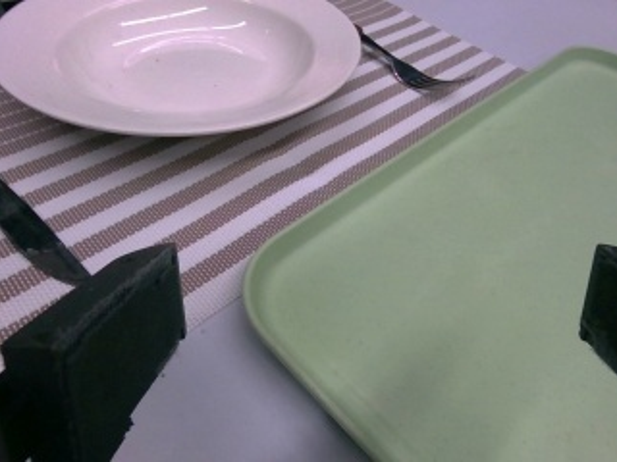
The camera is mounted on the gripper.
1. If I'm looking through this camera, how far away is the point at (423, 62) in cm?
33.1 cm
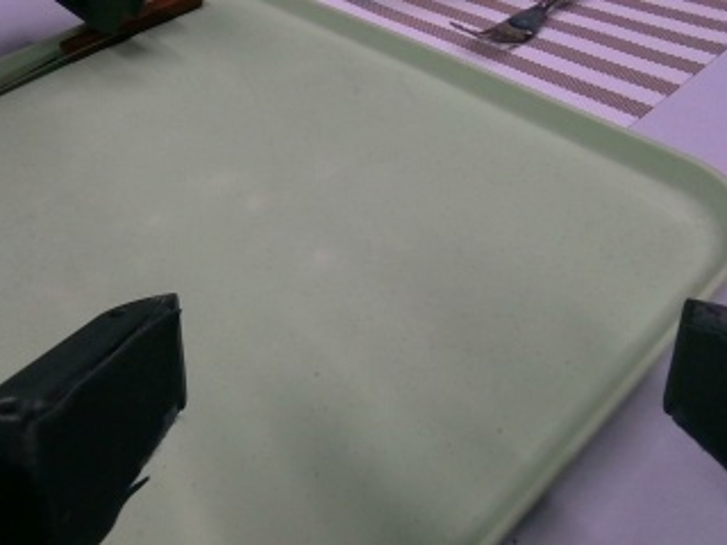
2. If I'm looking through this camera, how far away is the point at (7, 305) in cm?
19.3 cm
